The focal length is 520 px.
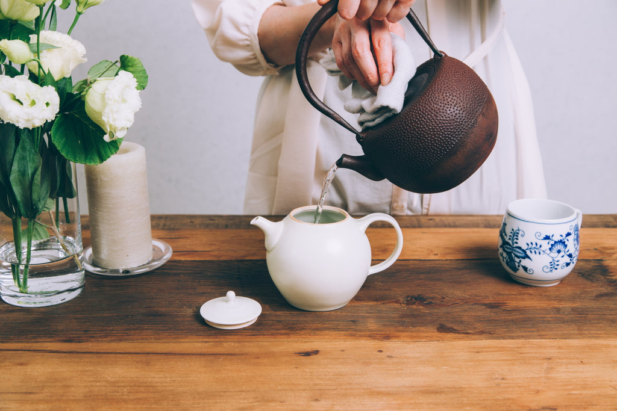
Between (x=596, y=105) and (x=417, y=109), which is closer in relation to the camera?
(x=417, y=109)

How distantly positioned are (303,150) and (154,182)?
1.17 m

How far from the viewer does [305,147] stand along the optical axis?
1.11m

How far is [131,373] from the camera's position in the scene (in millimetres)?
612

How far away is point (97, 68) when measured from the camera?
28.9 inches

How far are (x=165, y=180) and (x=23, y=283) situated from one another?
1398mm

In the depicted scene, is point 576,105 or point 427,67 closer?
point 427,67

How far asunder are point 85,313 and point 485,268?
25.3 inches

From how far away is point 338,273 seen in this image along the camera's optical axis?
0.70 meters

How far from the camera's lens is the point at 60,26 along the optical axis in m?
1.86

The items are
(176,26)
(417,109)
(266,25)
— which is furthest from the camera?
(176,26)

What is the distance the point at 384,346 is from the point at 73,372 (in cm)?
38

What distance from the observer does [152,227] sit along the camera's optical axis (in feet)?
3.44

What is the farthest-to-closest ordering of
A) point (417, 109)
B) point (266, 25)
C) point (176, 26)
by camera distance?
point (176, 26)
point (266, 25)
point (417, 109)

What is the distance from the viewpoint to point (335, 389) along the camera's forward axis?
59cm

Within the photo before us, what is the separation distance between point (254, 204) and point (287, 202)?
0.43ft

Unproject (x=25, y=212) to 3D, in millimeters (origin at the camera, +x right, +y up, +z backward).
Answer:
(-382, -10, -695)

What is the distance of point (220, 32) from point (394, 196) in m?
0.51

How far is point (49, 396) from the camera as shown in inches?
22.7

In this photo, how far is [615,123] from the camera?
2143 mm

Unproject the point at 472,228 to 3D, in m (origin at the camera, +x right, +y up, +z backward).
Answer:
(0.33, -0.05, -1.05)

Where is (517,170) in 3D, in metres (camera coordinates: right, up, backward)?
(0.48, 0.08, -1.17)

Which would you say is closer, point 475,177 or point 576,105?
point 475,177
